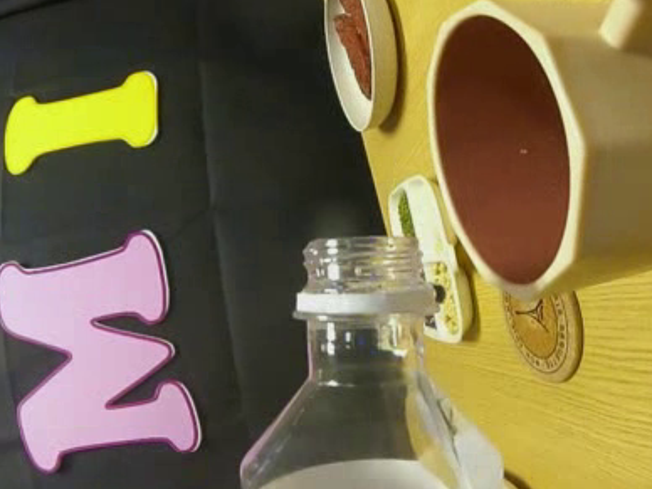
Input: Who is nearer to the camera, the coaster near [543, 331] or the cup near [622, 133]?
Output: the cup
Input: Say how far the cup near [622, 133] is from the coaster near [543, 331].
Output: 24.7 cm
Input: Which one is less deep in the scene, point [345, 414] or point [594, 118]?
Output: point [594, 118]
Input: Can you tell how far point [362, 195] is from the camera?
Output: 81.7 cm
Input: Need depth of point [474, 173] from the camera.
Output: 16.5 cm
